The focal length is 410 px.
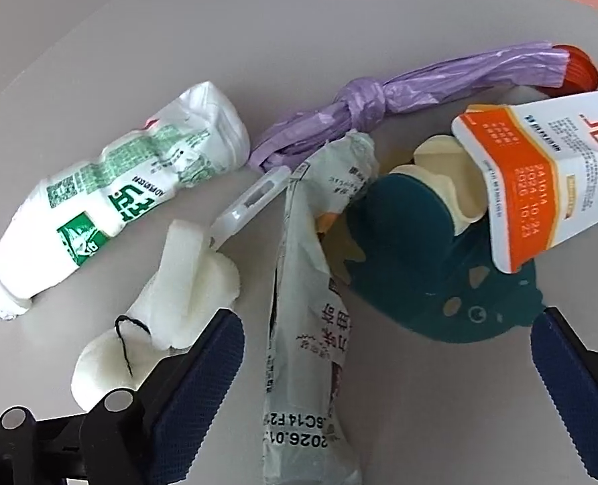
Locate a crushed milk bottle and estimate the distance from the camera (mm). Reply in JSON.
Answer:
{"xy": [113, 198], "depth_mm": 144}

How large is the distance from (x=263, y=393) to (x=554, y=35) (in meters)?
0.350

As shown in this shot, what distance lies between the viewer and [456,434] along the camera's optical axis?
0.426 ft

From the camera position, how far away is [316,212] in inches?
5.51

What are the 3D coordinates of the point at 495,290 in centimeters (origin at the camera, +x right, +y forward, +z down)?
(8.1, 15.8, 2.1)

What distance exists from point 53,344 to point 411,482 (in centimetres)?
15.4

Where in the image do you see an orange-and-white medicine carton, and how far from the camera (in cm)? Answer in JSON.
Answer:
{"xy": [562, 178], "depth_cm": 13.0}

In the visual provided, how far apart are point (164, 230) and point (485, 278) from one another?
0.143 metres

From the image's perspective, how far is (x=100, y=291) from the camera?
16.9 cm

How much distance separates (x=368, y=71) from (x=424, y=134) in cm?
6.4

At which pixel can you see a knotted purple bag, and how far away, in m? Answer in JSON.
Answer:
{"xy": [415, 91], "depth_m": 0.188}

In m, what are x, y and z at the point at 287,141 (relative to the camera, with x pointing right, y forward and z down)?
(-0.006, 0.183, -0.045)

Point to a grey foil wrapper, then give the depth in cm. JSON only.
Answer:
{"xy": [308, 345], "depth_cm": 10.8}

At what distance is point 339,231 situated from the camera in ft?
0.581

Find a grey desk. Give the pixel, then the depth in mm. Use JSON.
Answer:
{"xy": [53, 71], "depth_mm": 272}

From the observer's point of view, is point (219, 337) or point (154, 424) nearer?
point (154, 424)

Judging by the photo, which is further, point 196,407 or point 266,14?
point 266,14

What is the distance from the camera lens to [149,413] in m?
0.075

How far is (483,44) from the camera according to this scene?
26.0cm

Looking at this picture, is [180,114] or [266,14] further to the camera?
[266,14]

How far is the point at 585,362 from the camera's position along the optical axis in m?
0.073

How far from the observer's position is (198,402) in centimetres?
9.0
